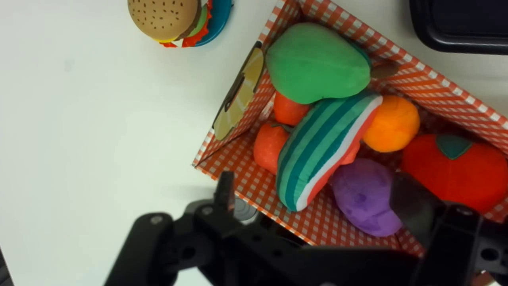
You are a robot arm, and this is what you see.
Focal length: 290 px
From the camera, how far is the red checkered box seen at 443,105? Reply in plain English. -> That's 24.3cm.
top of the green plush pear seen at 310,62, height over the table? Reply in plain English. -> Its top is 10.0cm up.
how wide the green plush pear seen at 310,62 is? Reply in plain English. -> Just about 7.4cm.
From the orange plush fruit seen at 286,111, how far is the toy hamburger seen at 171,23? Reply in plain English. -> My estimate is 13.5cm.
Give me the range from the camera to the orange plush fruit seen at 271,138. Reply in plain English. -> It's 29.3cm away.
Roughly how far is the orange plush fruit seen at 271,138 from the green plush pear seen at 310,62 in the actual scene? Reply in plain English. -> Around 9.7cm.
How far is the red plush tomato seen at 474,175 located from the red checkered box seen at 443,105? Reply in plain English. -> Estimated: 6.1cm.
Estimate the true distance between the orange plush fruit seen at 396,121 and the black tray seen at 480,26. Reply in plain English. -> It comes to 10.9cm.
